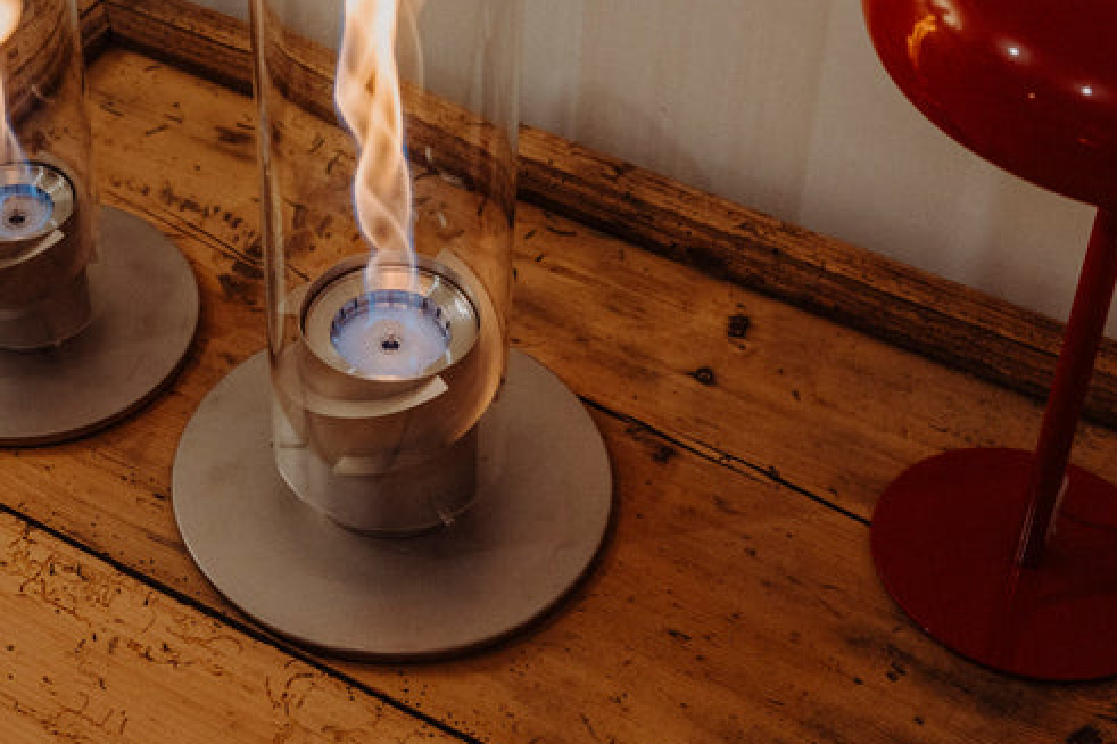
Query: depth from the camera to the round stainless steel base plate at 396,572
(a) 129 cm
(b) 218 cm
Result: a
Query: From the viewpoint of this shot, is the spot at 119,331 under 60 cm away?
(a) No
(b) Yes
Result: a
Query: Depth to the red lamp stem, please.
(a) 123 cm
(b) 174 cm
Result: a
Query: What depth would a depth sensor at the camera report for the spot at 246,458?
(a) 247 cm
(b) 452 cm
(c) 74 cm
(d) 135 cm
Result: d
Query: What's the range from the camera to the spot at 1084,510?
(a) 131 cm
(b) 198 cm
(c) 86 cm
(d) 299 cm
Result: a
